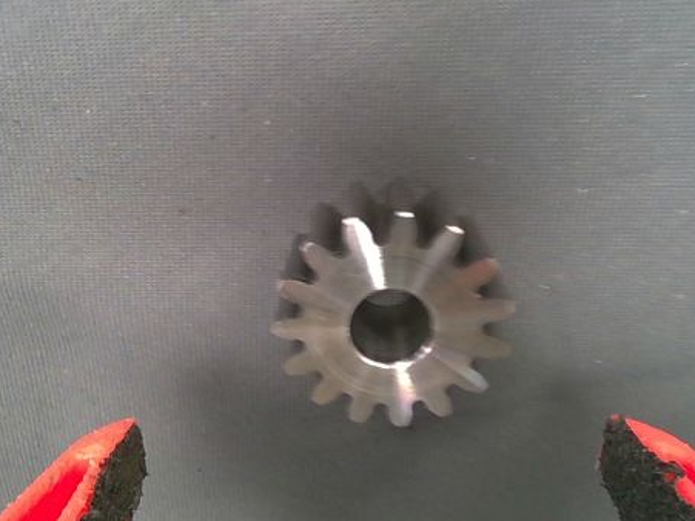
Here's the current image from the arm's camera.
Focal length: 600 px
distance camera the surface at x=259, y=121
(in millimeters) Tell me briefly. From the lens, the surface at x=259, y=121 is about 116 millimeters away.
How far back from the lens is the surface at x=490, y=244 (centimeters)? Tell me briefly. Seen from the camera, the surface at x=490, y=244 lies at a depth of 12.5 centimeters.
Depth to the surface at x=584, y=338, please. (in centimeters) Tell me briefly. The surface at x=584, y=338 sits 13.2 centimeters from the camera.
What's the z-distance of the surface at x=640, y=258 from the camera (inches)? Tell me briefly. From where the picture was taken, the surface at x=640, y=258 is about 4.9 inches away.
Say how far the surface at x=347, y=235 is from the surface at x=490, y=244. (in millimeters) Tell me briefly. Between the surface at x=347, y=235 and the surface at x=490, y=244, the distance is 40 millimeters.
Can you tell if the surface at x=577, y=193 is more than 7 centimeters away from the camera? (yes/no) Yes
